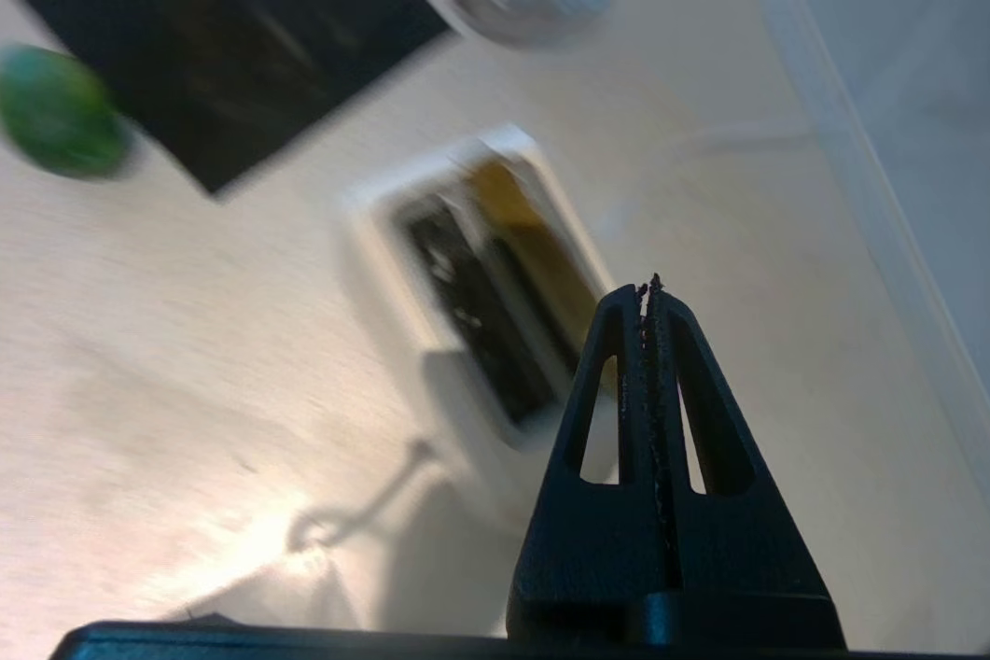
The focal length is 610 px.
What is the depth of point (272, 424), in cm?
41.7
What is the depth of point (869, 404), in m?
0.593
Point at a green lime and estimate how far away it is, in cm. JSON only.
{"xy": [55, 113], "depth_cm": 36.1}
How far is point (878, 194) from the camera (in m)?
0.636
